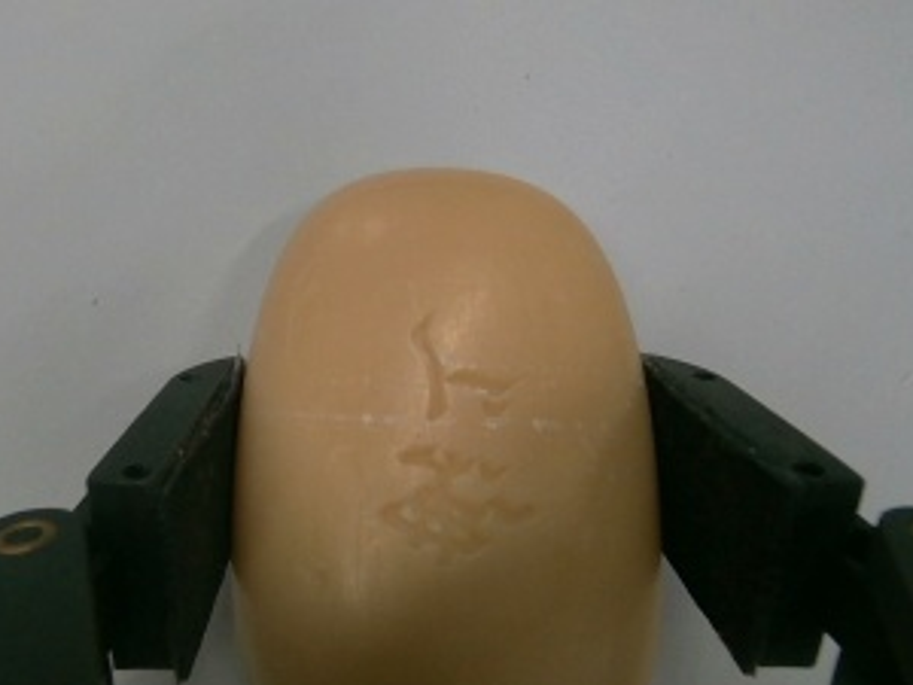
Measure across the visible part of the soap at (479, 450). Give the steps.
Real span: about 5.1 cm
Edge pixels: (238, 450), (649, 450)
Span in the image = 649 - 238 = 411 px
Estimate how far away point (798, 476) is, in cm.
6.4
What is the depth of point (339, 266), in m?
0.085
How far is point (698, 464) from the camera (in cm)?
7.8
